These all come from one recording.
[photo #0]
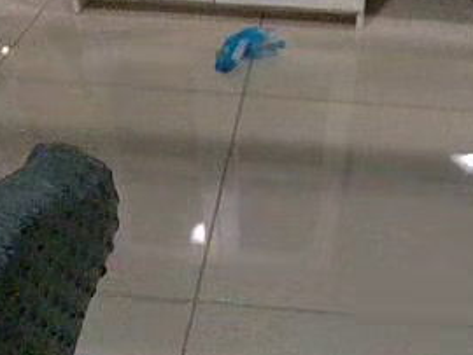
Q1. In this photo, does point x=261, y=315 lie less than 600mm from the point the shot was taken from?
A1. no

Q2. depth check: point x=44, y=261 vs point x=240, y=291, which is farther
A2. point x=240, y=291

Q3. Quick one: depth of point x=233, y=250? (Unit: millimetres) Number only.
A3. 1155

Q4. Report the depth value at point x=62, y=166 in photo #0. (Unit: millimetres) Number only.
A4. 91

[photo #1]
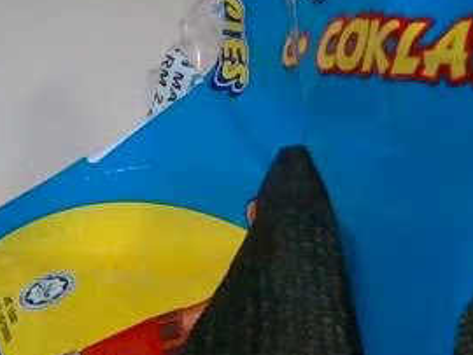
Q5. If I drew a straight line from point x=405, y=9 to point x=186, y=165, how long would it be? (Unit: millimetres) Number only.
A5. 67

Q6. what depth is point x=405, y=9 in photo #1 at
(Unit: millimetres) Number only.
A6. 76

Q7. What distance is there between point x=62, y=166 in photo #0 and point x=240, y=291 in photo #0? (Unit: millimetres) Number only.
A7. 1022

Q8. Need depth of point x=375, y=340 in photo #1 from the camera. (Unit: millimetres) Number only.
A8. 68

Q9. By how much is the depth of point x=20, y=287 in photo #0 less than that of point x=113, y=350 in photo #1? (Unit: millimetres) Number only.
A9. 30

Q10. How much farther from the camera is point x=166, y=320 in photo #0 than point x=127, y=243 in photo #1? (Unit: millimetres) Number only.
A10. 939

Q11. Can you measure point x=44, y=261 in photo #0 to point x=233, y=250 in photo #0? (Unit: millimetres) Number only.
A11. 1079

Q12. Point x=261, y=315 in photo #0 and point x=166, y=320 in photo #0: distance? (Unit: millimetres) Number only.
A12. 137

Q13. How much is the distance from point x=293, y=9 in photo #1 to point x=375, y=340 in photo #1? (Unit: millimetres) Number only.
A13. 57

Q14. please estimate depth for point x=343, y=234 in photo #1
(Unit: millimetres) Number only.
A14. 76

